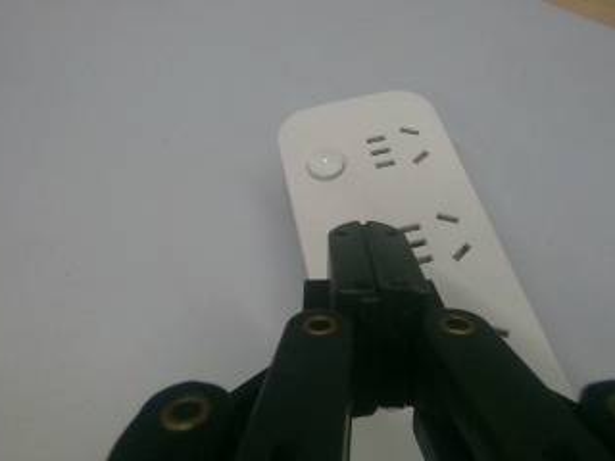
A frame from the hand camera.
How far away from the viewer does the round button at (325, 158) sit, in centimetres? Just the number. 16.2
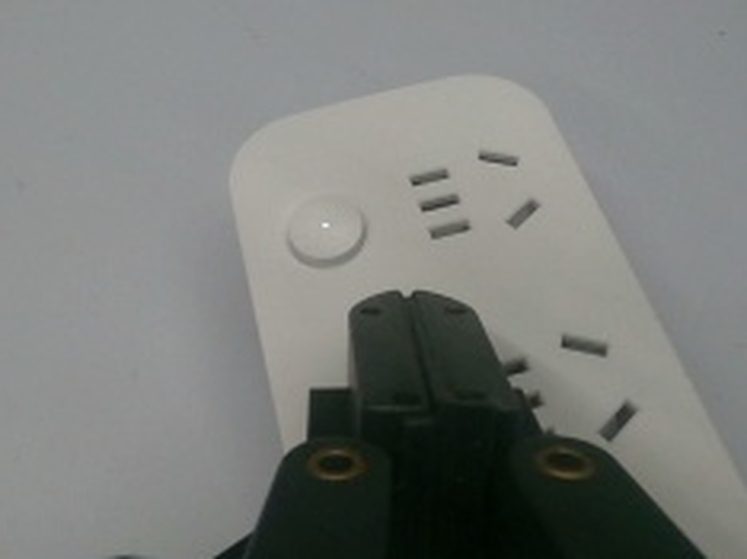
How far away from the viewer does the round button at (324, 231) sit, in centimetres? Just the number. 12.9
